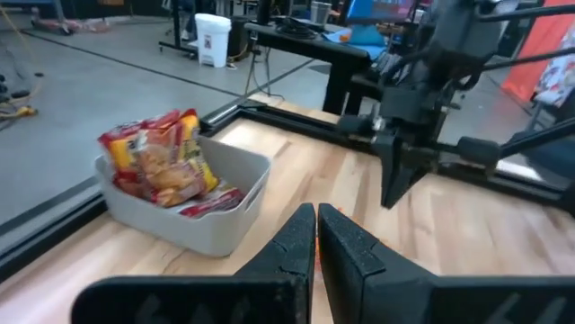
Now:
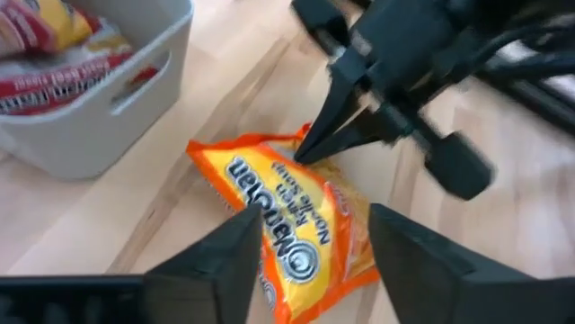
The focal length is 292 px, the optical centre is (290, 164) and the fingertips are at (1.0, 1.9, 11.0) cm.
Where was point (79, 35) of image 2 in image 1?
[213, 186]
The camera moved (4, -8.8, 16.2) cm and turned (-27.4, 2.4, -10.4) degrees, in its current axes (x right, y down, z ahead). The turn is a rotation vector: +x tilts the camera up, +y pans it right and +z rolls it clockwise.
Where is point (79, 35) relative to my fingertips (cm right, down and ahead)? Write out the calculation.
In image 1: (213, 186)
Lens distortion: small
Without the rotation = (213, 186) rotated by (27.4, -2.4, 10.4) degrees = (202, 22)
Parallax in x = 202 − 79 = 123 px
Pixels from centre = 202 − 290 = -88 px
Depth = (focal length × move right − pixels from centre × move ahead) / parallax = (292 × 4 − (-88) × 16.2) / 123 = (1168 − (-1425.6)) / 123 = 2593.6 / 123 = 21.1 cm
Right of the camera ≈ -15.4 cm
Down from the camera ≈ -9.5 cm
From the fingertips = (right, down, depth) − fingertips = (-15.4, -9.5, 21.1) − (1.0, 1.9, 11.0) = (-16.4, -11.4, 10.1) cm
Between the fingers? no
